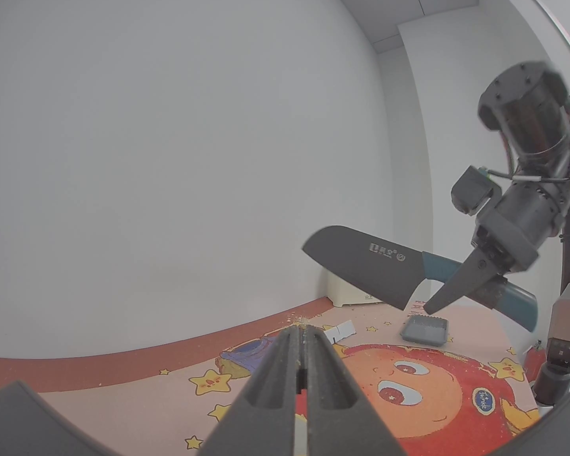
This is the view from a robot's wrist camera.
Estimate how far the point at (228, 309) lies from the point at (299, 289) in the physical scene.
Answer: 264 millimeters
Tell me how far into the scene the point at (299, 289) sits, measured from the camera.
Answer: 658 millimeters
I'd like to know which is nearer the camera: the point at (278, 45) or the point at (228, 309).
Answer: the point at (228, 309)
From this vantage point, how far off is the point at (421, 331)?
Answer: 411 millimeters
